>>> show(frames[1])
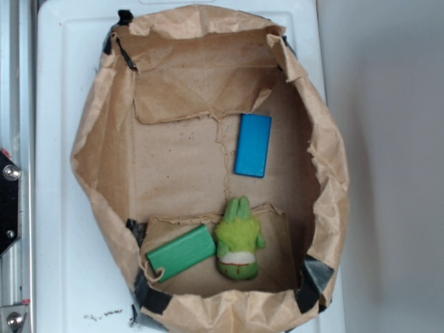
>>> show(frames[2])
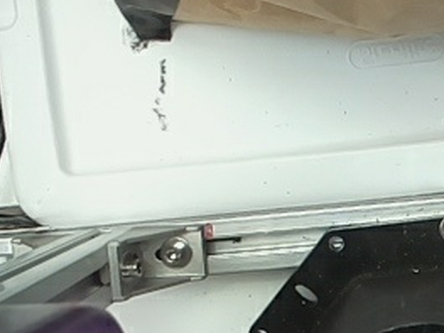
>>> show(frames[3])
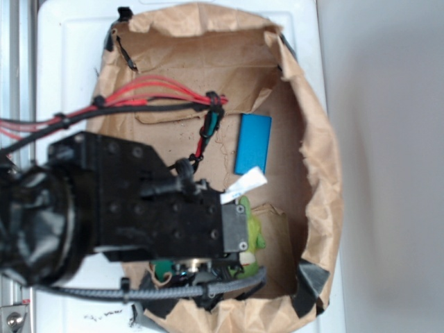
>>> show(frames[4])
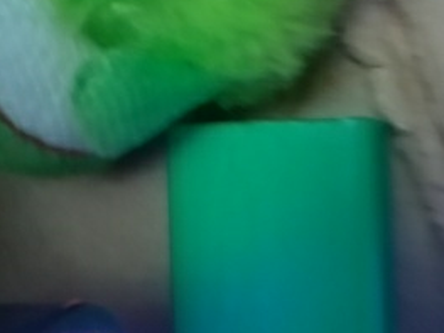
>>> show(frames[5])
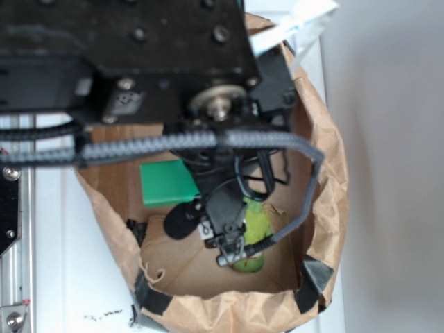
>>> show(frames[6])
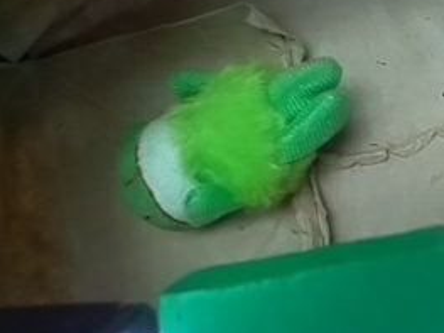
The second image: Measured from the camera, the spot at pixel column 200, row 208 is twelve inches away.
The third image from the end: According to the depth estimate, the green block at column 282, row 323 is three inches from the camera.
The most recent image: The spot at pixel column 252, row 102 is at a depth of seven inches.
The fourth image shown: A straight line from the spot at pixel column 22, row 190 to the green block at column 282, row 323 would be two inches long.
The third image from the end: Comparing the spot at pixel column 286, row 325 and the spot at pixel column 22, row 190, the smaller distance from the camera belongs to the spot at pixel column 286, row 325.
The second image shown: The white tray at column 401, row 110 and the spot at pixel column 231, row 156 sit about four inches from each other.
